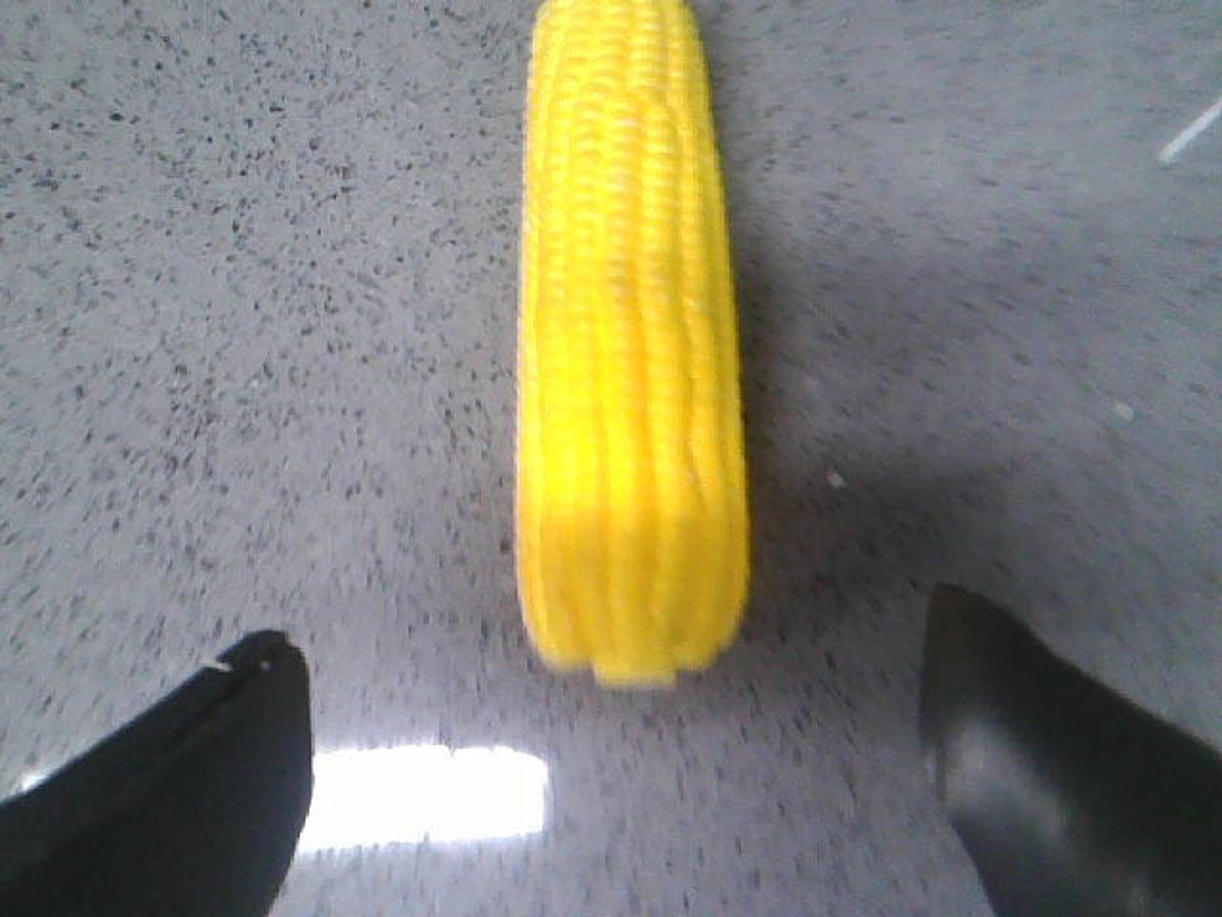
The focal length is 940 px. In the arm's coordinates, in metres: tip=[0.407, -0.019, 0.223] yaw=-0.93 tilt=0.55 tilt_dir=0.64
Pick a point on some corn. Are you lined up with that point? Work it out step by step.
Corn: pixel (634, 549)
Going straight down, the gripper lands at: (627, 665)
Offset right in the image ≈ 0.002 m
Offset up in the image ≈ 0.022 m
Image right, in the arm's axes = (cos(yaw), sin(yaw)) = (cos(-0.93), sin(-0.93)) = (0.598, -0.802)
Image up, in the arm's axes = (-sin(yaw), cos(yaw)) = (0.802, 0.598)
Move = offset right × image right + offset up × image up = 0.002 × (0.598, -0.802) + 0.022 × (0.802, 0.598) = (0.019, 0.012) m
Goal = tip + move = (0.407, -0.019) + (0.019, 0.012) = (0.426, -0.007) m
Distance to move = √(0.019² + 0.012²) = 0.022 m
Lined up (within 0.02 m)? 0.022 ≥ 0.02, so no
